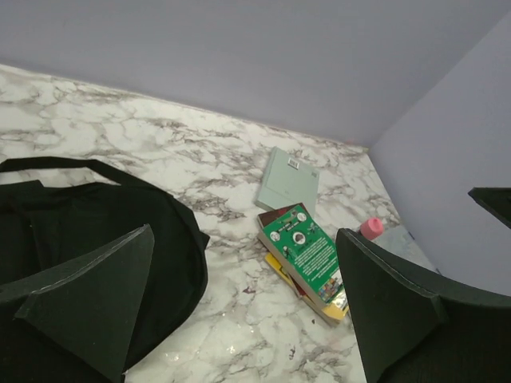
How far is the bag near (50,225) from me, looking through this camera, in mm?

469 mm

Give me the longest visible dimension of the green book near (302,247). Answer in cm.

19.4 cm

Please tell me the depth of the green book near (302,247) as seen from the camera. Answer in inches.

26.0 in

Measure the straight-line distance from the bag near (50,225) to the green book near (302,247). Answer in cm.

45.5 cm

